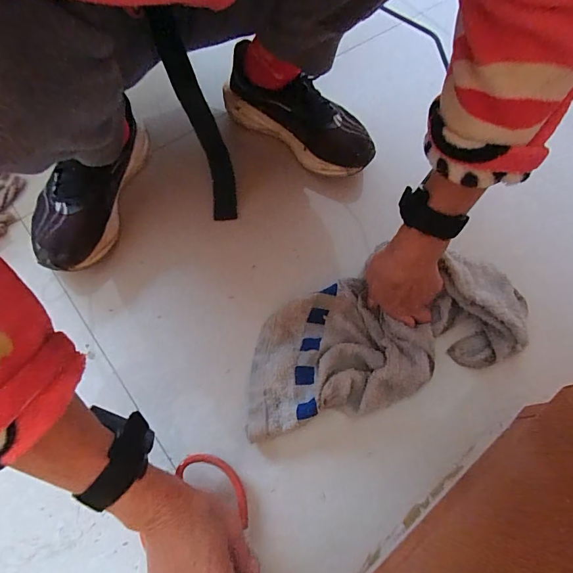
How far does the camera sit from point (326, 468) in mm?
414

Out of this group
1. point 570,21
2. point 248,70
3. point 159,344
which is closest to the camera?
point 570,21

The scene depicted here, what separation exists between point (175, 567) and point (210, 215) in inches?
15.81

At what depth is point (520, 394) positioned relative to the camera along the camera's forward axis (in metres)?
0.456

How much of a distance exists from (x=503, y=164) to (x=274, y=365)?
0.970 feet

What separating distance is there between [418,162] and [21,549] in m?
0.706

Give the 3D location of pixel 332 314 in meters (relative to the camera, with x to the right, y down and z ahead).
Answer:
(0.058, 0.035, 0.475)

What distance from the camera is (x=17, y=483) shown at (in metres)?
0.403

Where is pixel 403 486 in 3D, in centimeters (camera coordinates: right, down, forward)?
(12.6, 21.5, 41.1)

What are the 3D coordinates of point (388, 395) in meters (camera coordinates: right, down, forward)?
(0.116, 0.124, 0.434)

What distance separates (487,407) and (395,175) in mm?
386

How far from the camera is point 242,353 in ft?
1.515

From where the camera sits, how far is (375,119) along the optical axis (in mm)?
654

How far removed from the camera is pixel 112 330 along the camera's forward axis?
1.507ft

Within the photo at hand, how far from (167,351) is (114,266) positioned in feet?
0.443

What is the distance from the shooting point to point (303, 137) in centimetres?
54.5

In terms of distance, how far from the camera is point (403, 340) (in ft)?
1.469

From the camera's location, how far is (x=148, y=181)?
0.565 meters

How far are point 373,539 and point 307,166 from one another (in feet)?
1.569

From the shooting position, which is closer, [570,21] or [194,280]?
[570,21]

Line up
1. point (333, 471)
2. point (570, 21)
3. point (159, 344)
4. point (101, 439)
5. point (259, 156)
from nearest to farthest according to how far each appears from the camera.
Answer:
point (570, 21) → point (101, 439) → point (333, 471) → point (159, 344) → point (259, 156)

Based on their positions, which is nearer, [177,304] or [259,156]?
[177,304]

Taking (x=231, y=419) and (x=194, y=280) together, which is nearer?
(x=231, y=419)
